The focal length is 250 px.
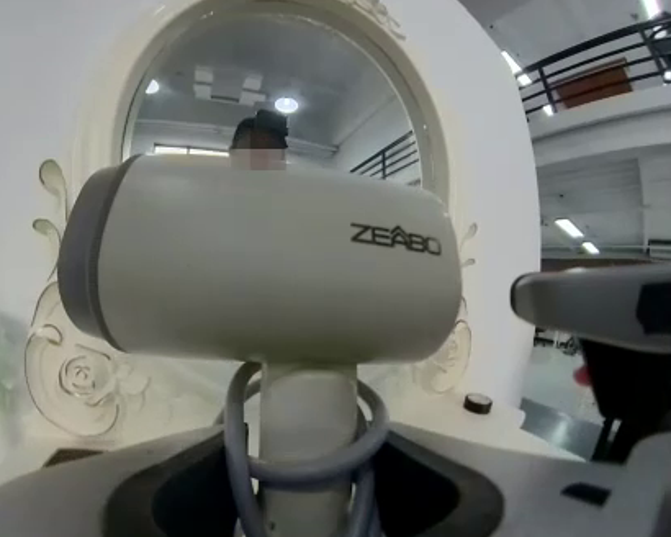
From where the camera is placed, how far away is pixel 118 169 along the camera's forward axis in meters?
0.053

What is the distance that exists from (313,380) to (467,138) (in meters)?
0.577

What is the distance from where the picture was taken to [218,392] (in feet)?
0.730

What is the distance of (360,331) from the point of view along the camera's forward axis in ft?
0.209

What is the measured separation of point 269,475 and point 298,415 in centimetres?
2.0

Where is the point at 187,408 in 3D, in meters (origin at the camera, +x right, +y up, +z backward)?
(-0.164, -0.156, -0.218)

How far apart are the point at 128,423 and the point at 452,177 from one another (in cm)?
58.2

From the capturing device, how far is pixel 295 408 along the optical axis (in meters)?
0.063

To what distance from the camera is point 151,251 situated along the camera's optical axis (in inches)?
1.86

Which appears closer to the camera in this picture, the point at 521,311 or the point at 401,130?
the point at 521,311

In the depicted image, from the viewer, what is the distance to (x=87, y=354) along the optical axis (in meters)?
0.161

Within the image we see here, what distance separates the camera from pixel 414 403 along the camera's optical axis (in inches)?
14.61

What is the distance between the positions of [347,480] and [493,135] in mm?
742

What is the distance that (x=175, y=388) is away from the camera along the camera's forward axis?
0.213 m

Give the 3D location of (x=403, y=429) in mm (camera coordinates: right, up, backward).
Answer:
(24, -53, -71)

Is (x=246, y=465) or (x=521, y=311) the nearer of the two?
(x=246, y=465)

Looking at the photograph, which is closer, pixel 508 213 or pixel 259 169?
pixel 259 169

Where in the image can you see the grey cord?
(301, 472)
